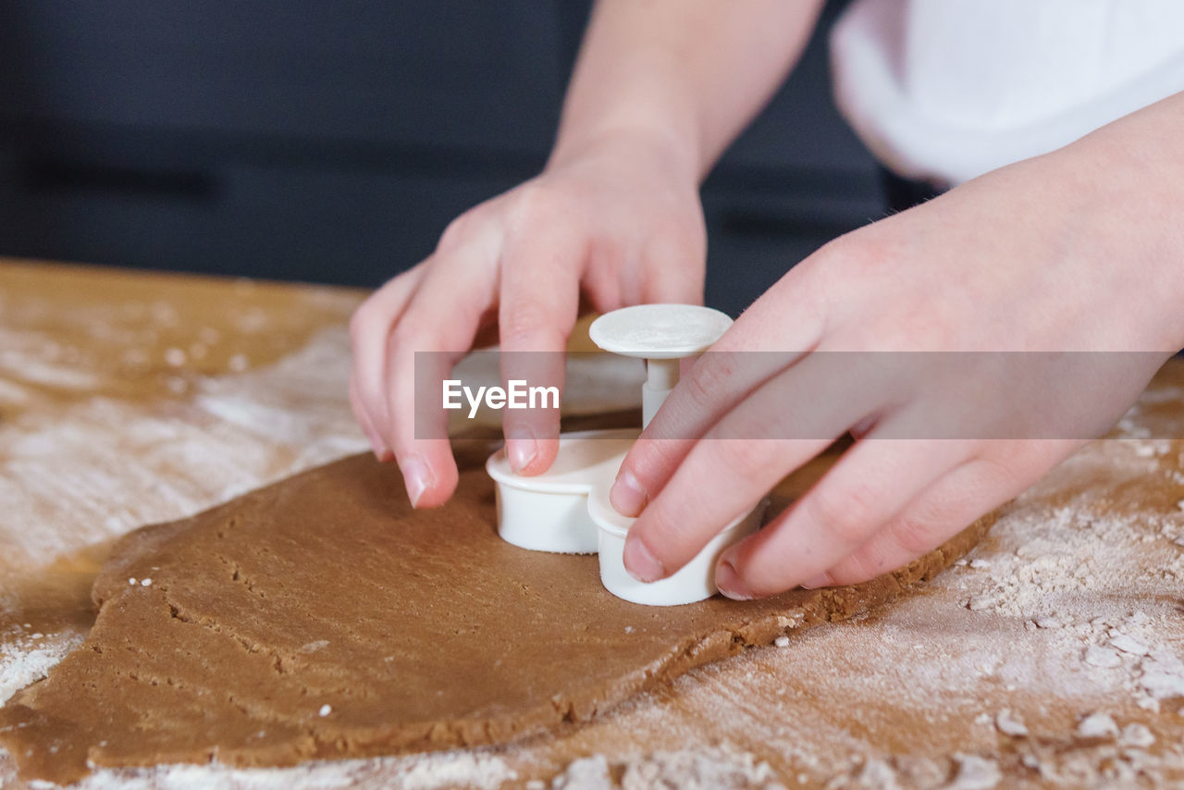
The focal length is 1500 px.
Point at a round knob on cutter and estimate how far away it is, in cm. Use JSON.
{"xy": [659, 342], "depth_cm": 36.3}
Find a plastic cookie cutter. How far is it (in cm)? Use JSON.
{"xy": [601, 454], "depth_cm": 40.3}
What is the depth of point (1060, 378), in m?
0.338
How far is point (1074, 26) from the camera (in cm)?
45.6
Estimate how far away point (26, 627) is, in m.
0.392
